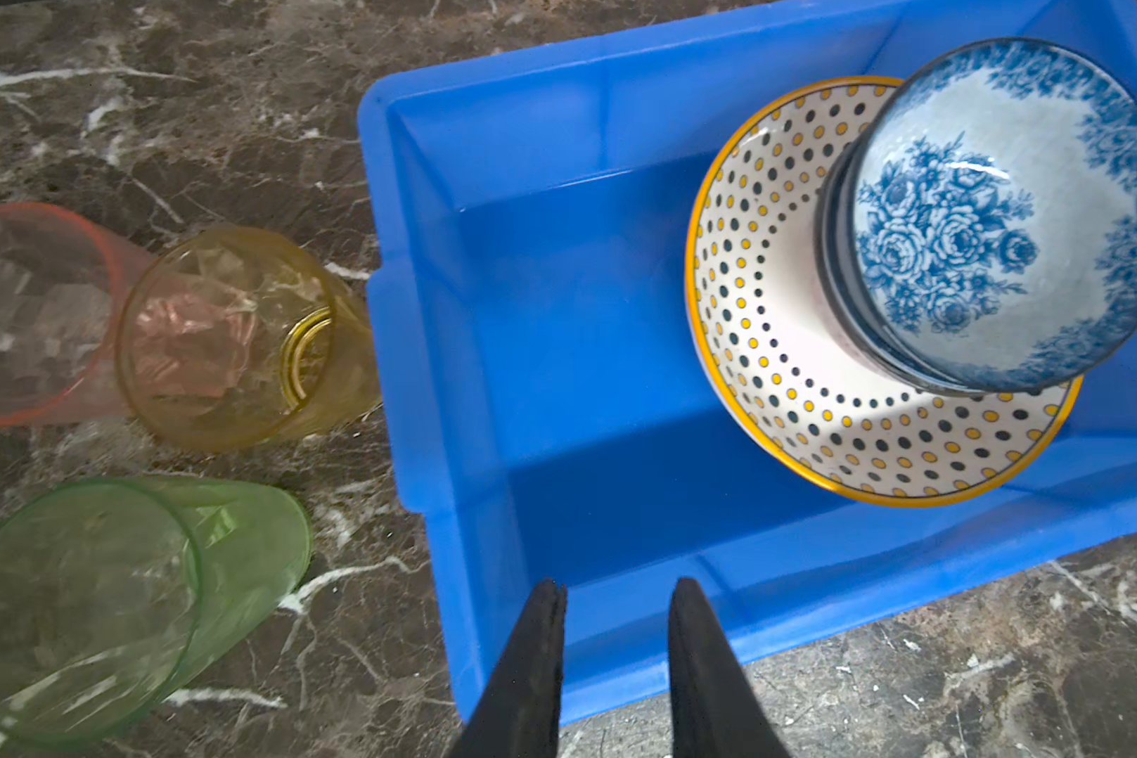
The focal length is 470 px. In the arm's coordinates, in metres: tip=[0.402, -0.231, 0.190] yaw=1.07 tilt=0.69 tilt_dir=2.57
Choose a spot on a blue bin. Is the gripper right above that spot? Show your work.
Blue bin: at (500, 138)
Spot straight below the gripper: (591, 513)
Offset right in the image ≈ -0.046 m
Offset up in the image ≈ 0.173 m
Image right, in the arm's axes = (cos(yaw), sin(yaw)) = (cos(1.07), sin(1.07)) = (0.480, 0.877)
Image up, in the arm's axes = (-sin(yaw), cos(yaw)) = (-0.877, 0.480)
Move = offset right · image right + offset up · image up = -0.046 · (0.480, 0.877) + 0.173 · (-0.877, 0.480) = (-0.174, 0.043) m
New position = tip + move = (0.402, -0.231) + (-0.174, 0.043) = (0.228, -0.188) m
Length of the move = √((-0.174)² + 0.043²) = 0.179 m
Lined up (within 0.02 m)? 0.179 ≥ 0.02, so no
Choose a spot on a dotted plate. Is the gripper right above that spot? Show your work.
Dotted plate: at (769, 328)
Spot straight below the gripper: (591, 513)
Offset right in the image ≈ 0.093 m
Offset up in the image ≈ 0.090 m
Image right, in the arm's axes = (cos(yaw), sin(yaw)) = (cos(1.07), sin(1.07)) = (0.480, 0.877)
Image up, in the arm's axes = (-sin(yaw), cos(yaw)) = (-0.877, 0.480)
Move = offset right · image right + offset up · image up = 0.093 · (0.480, 0.877) + 0.090 · (-0.877, 0.480) = (-0.034, 0.125) m
New position = tip + move = (0.402, -0.231) + (-0.034, 0.125) = (0.368, -0.106) m
Length of the move = √((-0.034)² + 0.125²) = 0.130 m
Lined up (within 0.02 m)? 0.130 ≥ 0.02, so no
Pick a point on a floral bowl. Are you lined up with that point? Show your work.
Floral bowl: at (968, 226)
Spot straight below the gripper: (591, 513)
Offset right in the image ≈ 0.168 m
Offset up in the image ≈ 0.122 m
Image right, in the arm's axes = (cos(yaw), sin(yaw)) = (cos(1.07), sin(1.07)) = (0.480, 0.877)
Image up, in the arm's axes = (-sin(yaw), cos(yaw)) = (-0.877, 0.480)
Move = offset right · image right + offset up · image up = 0.168 · (0.480, 0.877) + 0.122 · (-0.877, 0.480) = (-0.026, 0.206) m
New position = tip + move = (0.402, -0.231) + (-0.026, 0.206) = (0.376, -0.025) m
Length of the move = √((-0.026)² + 0.206²) = 0.208 m
Lined up (within 0.02 m)? 0.208 ≥ 0.02, so no
